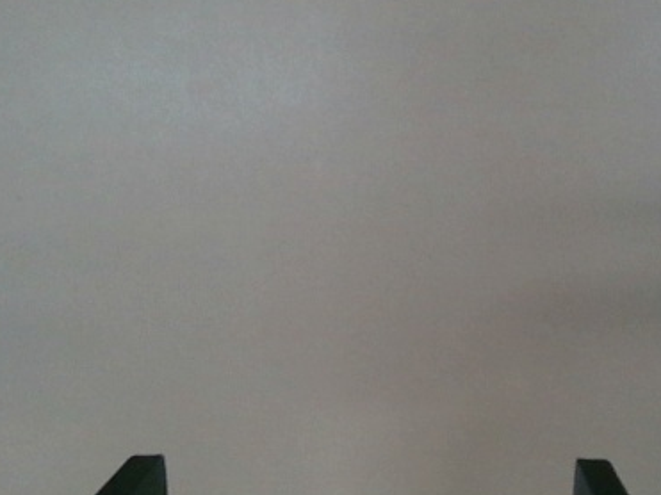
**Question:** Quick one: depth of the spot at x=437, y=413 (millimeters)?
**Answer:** 669

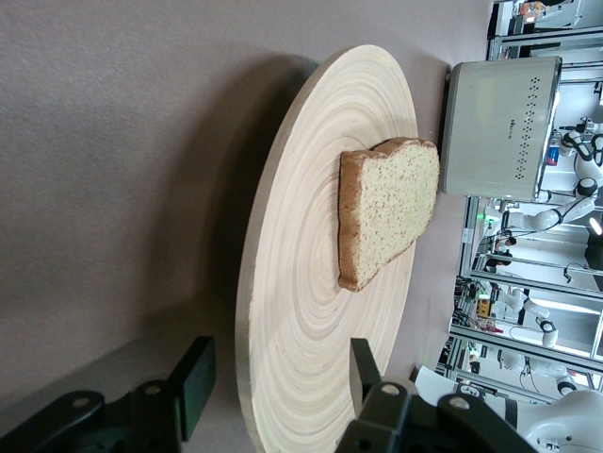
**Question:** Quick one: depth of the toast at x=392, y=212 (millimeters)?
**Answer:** 323

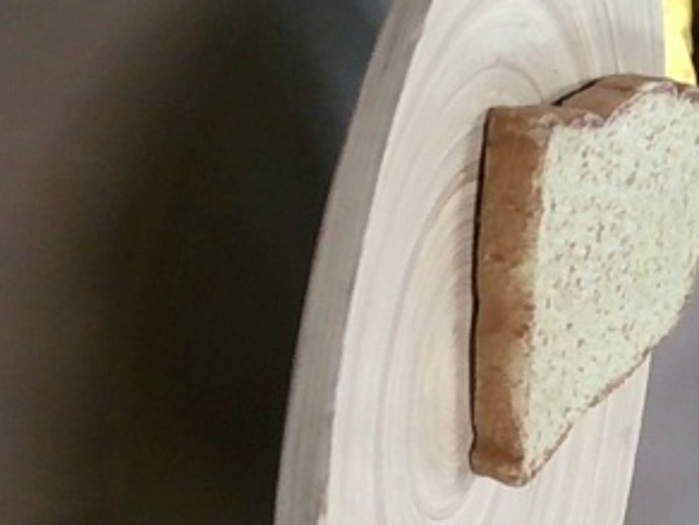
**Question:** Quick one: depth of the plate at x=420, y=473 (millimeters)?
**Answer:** 246

